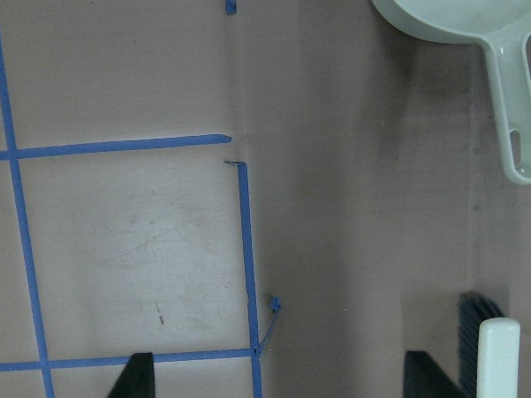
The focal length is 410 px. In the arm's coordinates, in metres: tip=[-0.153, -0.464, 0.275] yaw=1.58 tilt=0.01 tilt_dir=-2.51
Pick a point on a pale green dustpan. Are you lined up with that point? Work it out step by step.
Pale green dustpan: pixel (496, 26)
Where the gripper would land: (266, 239)
Offset right in the picture: about 0.233 m
Offset up in the picture: about 0.213 m
Picture right, in the arm's axes = (cos(yaw), sin(yaw)) = (cos(1.58), sin(1.58)) = (-0.009, 1.000)
Picture up, in the arm's axes = (-sin(yaw), cos(yaw)) = (-1.000, -0.009)
Move = offset right * picture right + offset up * picture up = 0.233 * (-0.009, 1.000) + 0.213 * (-1.000, -0.009) = (-0.215, 0.231) m
Target = tip + move = (-0.153, -0.464) + (-0.215, 0.231) = (-0.368, -0.233) m
Distance to move = sqrt((-0.215)^2 + 0.231^2) = 0.316 m
Lined up (within 0.02 m)? 0.316 >= 0.02, so no
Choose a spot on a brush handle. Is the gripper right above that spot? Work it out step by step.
Brush handle: pixel (498, 339)
Where the gripper would land: (266, 239)
Offset right in the picture: about 0.222 m
Offset up in the picture: about -0.092 m
Picture right, in the arm's axes = (cos(yaw), sin(yaw)) = (cos(1.58), sin(1.58)) = (-0.009, 1.000)
Picture up, in the arm's axes = (-sin(yaw), cos(yaw)) = (-1.000, -0.009)
Move = offset right * picture right + offset up * picture up = 0.222 * (-0.009, 1.000) + (-0.092) * (-1.000, -0.009) = (0.090, 0.223) m
Target = tip + move = (-0.153, -0.464) + (0.090, 0.223) = (-0.063, -0.241) m
Distance to move = sqrt(0.090^2 + 0.223^2) = 0.240 m
Lined up (within 0.02 m)? 0.240 >= 0.02, so no
